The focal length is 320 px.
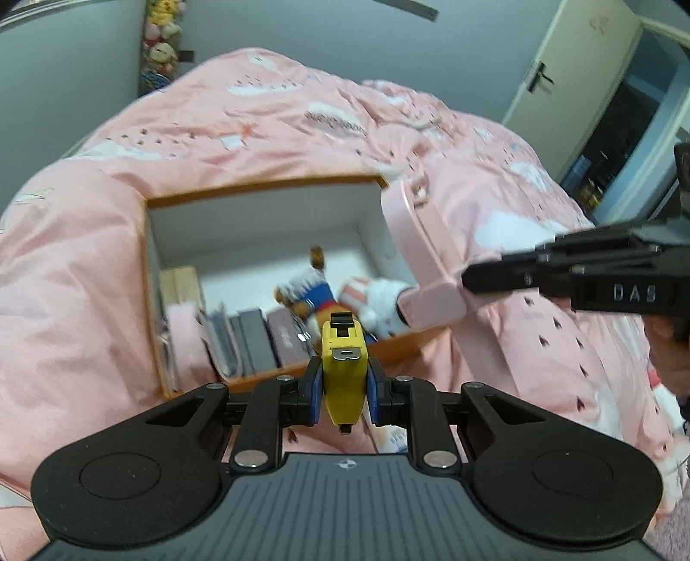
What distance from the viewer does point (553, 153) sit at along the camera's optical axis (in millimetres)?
2036

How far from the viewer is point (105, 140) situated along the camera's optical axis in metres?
0.452

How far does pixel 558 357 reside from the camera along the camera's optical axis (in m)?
0.305

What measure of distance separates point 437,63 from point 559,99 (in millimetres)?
954

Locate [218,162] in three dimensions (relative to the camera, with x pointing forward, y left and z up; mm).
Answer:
(511, 227, 221)

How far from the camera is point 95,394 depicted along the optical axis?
0.572ft

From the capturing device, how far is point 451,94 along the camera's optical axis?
1885 millimetres

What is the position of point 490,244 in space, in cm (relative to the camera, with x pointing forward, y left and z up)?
(43.1, -20.8, 6.2)

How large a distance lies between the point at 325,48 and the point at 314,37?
109mm

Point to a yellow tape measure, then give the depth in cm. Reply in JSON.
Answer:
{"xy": [344, 371], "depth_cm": 13.2}

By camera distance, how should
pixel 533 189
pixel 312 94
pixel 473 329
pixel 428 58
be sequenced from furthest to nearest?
pixel 428 58 → pixel 533 189 → pixel 312 94 → pixel 473 329

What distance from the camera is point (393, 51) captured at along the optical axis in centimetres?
168.0

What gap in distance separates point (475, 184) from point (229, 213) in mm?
444

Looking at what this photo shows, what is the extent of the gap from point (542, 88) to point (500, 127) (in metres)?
0.926

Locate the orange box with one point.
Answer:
(263, 378)

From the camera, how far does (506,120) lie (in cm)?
189.3

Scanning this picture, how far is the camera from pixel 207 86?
0.735 metres

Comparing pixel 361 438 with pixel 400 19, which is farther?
pixel 400 19

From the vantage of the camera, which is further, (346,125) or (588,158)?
(588,158)
